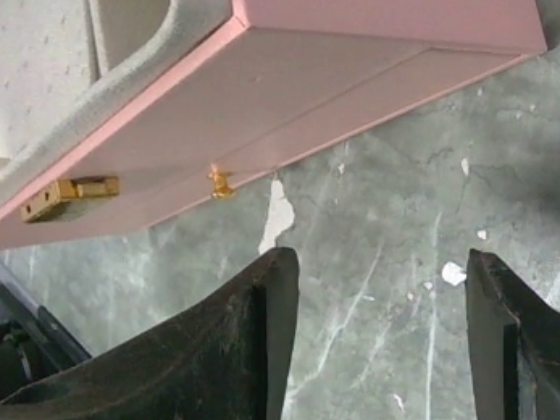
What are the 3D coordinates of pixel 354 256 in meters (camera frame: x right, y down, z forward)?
(0.023, 0.014, 0.214)

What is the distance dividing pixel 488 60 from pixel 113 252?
0.27 m

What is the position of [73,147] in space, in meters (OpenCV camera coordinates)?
(-0.046, -0.014, 0.169)

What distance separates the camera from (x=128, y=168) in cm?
18.8

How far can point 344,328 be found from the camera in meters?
0.22

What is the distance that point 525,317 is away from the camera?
0.10 meters

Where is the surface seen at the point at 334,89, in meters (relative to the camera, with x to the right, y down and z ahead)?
(0.012, -0.026, 0.149)

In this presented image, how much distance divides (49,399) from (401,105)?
120 mm

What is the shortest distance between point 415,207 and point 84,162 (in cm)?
8.4

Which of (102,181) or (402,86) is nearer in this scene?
(402,86)

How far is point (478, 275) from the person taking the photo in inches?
4.85

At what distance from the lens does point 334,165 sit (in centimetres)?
21.7

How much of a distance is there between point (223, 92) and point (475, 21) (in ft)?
0.17

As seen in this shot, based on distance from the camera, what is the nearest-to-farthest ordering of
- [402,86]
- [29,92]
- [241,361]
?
[241,361] → [402,86] → [29,92]

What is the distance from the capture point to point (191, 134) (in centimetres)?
16.7

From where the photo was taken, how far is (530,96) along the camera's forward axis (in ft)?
0.51

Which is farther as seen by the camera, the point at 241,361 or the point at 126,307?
the point at 126,307

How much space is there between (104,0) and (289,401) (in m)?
0.16

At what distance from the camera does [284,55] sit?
0.12 m

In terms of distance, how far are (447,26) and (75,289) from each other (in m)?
0.34

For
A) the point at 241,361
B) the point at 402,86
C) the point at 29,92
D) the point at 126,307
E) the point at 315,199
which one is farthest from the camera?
the point at 126,307

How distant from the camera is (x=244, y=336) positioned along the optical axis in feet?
0.36

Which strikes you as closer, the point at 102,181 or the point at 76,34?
the point at 76,34
